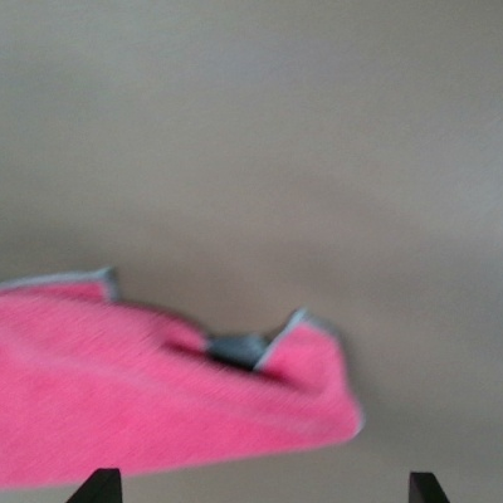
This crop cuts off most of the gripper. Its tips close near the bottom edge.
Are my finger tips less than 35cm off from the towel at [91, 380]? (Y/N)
Y.
